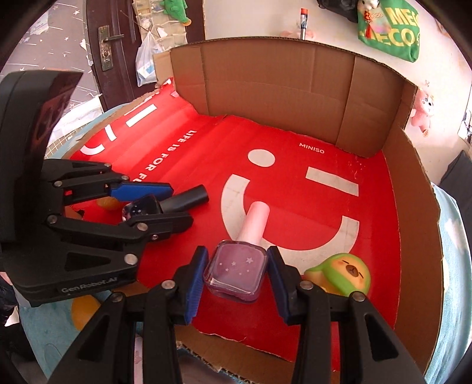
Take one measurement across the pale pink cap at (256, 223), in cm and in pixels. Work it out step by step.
Actual size ≈ 1.7 cm
Edge pixels: (244, 219), (265, 227)
Apparent size = √((265 − 244)² + (227 − 219)²) = 22 px
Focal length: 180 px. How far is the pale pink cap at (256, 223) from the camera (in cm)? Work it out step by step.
Depth = focal length × actual size ÷ apparent size = 180 × 1.7 ÷ 22 = 13.9 cm
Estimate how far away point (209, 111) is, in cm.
27.6
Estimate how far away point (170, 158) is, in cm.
21.0
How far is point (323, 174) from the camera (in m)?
0.187
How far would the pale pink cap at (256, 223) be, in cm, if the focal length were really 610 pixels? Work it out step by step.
Depth = focal length × actual size ÷ apparent size = 610 × 1.7 ÷ 22 = 47.1 cm
